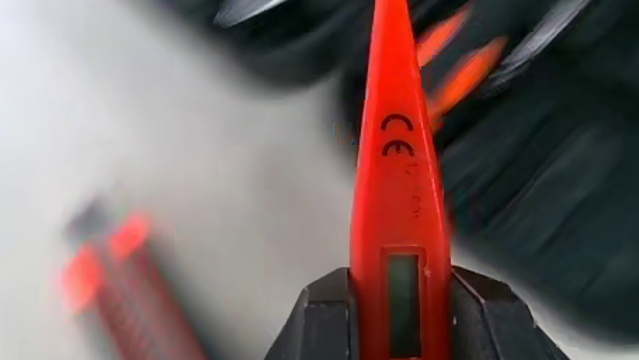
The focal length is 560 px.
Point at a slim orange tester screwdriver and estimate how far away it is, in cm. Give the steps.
Location: (392, 189)
Edges: (350, 250), (448, 247)
Apparent span = sqrt((448 - 350)^2 + (250 - 247)^2) = 98 px
Actual span: about 1.6 cm
Distance from the camera = focal length * actual span / apparent span = 560 * 1.6 / 98 = 9.1 cm
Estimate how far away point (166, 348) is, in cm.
17.3
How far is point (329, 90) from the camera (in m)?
0.202
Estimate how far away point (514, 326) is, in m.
0.075
